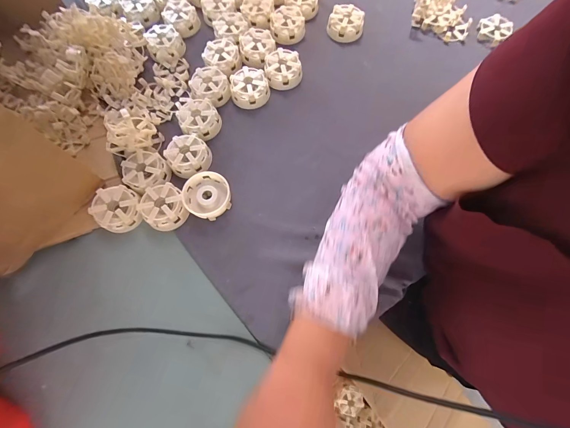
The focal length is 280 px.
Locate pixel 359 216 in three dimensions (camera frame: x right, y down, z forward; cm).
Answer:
(7.9, 0.3, 29.5)

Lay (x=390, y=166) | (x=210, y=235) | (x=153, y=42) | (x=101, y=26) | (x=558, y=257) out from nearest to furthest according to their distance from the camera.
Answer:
1. (x=558, y=257)
2. (x=390, y=166)
3. (x=210, y=235)
4. (x=101, y=26)
5. (x=153, y=42)

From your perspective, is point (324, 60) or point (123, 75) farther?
point (324, 60)

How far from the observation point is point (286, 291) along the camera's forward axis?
0.383 m

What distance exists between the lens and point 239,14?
53.4 centimetres

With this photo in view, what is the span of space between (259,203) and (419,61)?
402 millimetres

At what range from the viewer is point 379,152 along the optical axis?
1.025 feet

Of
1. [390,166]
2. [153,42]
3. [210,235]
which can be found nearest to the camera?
[390,166]

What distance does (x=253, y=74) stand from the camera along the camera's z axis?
48.6 cm

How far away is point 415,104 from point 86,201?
0.548 meters

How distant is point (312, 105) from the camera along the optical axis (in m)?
0.488

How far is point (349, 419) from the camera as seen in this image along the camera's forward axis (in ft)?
2.092

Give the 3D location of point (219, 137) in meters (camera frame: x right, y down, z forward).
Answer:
(-0.109, -0.128, 0.470)

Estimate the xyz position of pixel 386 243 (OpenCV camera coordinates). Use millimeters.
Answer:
(110, 32, 306)

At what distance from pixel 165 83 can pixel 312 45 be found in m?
0.281

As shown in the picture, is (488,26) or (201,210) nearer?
(201,210)

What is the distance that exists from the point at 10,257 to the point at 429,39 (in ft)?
2.483

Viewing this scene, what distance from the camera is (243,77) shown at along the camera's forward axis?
1.584 ft

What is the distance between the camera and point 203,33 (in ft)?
1.874

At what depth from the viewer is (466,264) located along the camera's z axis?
0.291 m

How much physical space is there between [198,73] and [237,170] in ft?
0.641

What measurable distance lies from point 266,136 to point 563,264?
0.388 m

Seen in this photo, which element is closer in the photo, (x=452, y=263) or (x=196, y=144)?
(x=452, y=263)
